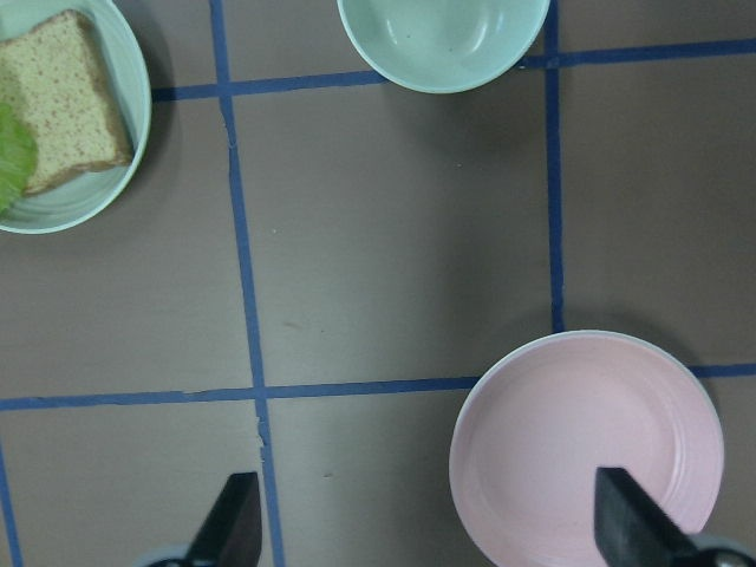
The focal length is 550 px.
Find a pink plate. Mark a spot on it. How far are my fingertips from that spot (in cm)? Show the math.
Where the fingertips would meet: pixel (423, 482), depth ~ 16.0 cm
Pink plate: pixel (581, 401), depth ~ 42.3 cm
Ahead = object depth - fingertip depth = 42.3 - 16.0 = 26.3 cm
Right of the fingertips ~ 14.2 cm
Down from the fingertips ~ 3.2 cm
Straight-line distance = sqrt(ahead**2 + right**2 + down**2) = sqrt(26.3**2 + 14.2**2 + 3.2**2) = 30.1 cm
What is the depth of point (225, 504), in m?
0.127
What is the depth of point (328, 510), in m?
0.462
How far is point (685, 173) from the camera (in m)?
0.403
